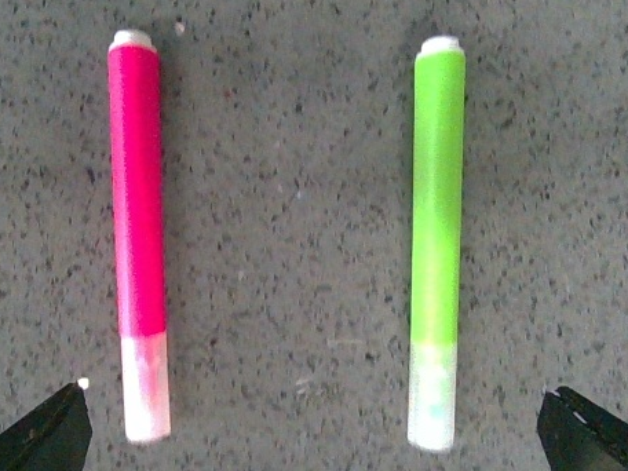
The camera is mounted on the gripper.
Input: In a horizontally flipped copy of this photo, which side would the pink pen at (132, 59) be on compared with the lime green marker at (440, 76), left or right?
Output: Right.
Input: Seen from the camera, in which direction would pushing the lime green marker at (440, 76) sideways first bring it nearer to the pink pen at (132, 59): left or right?
Output: Left.
